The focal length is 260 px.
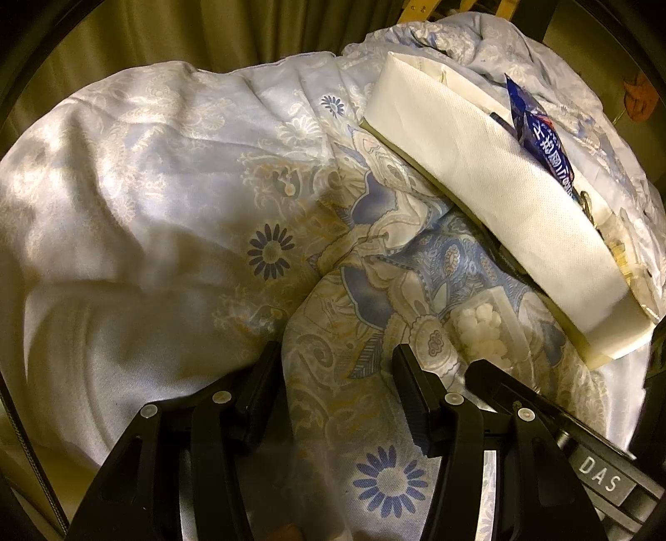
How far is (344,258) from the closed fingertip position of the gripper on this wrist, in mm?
52

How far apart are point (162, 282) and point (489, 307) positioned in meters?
0.195

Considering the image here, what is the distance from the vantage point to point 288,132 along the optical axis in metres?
0.147

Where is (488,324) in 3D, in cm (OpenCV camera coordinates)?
(10.0, 2.7, 15.0)

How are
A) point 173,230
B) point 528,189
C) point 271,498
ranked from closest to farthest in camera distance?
point 271,498
point 173,230
point 528,189

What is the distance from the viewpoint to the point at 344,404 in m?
0.099

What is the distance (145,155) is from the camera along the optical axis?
9.0 cm

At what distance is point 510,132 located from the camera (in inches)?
4.41

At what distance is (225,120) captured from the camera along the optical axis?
12.4 cm

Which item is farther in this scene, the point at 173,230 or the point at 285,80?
the point at 285,80

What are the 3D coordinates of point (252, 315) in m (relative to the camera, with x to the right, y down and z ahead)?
(-0.039, 0.014, 0.111)

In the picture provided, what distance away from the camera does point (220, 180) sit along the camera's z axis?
0.116m

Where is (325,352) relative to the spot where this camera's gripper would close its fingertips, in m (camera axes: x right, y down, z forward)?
(-0.006, -0.005, -0.022)

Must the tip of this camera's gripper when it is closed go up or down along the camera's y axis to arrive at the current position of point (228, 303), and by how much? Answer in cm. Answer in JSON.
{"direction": "up", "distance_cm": 2.6}

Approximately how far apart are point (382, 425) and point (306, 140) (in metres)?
0.170

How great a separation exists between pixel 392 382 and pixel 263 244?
0.302 feet

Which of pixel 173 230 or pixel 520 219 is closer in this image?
pixel 173 230

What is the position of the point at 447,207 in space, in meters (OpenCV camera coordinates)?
(0.096, -0.068, 0.204)

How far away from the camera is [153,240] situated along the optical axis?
96 mm

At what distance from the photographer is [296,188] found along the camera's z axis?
140mm

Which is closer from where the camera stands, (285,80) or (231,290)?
(231,290)

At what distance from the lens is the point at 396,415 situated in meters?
0.100

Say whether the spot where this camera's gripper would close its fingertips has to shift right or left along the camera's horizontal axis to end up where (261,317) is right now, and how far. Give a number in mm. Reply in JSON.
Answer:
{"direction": "left", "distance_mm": 35}

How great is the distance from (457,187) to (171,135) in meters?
0.193

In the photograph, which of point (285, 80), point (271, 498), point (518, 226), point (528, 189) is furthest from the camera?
point (285, 80)

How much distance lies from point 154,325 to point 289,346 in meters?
0.059

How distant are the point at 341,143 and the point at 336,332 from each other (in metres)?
0.143
